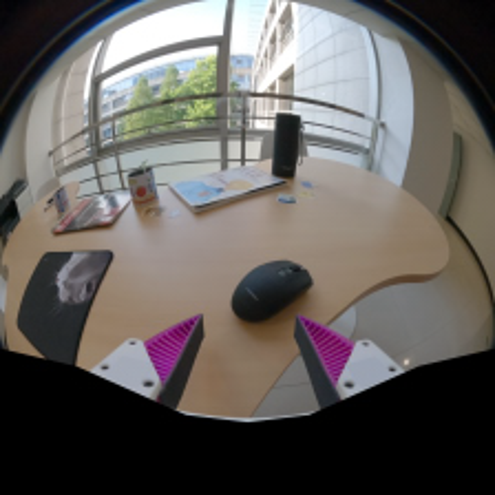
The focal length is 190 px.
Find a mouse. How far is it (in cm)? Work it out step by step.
Pixel: (266, 290)
Opposite edges: (255, 271), (281, 306)
Apparent size = sqrt((281 - 255)**2 + (306 - 271)**2) = 44 px
Real size ~ 5.1 cm
Depth = focal length * real size / apparent size = 190 * 5.1 / 44 = 22.0 cm
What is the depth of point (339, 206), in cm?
44.7
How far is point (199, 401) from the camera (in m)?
0.137
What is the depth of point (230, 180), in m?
0.521
